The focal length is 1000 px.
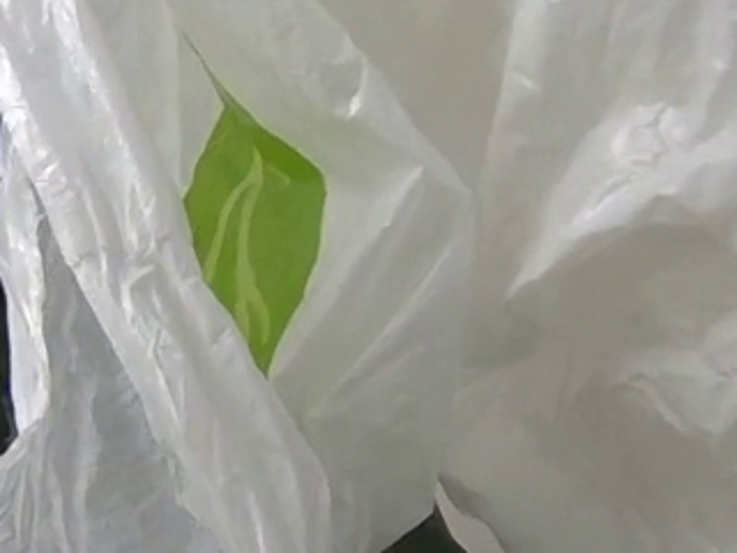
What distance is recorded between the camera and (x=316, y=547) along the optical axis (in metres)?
0.093

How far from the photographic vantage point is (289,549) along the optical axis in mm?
96

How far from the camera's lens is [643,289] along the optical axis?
0.176 meters

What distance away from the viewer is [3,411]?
42.1cm

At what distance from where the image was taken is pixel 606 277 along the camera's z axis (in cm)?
17.6

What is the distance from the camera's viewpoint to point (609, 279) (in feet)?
0.577

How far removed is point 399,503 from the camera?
11.5cm

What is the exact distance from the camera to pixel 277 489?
3.74 inches

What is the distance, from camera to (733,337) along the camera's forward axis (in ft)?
0.561
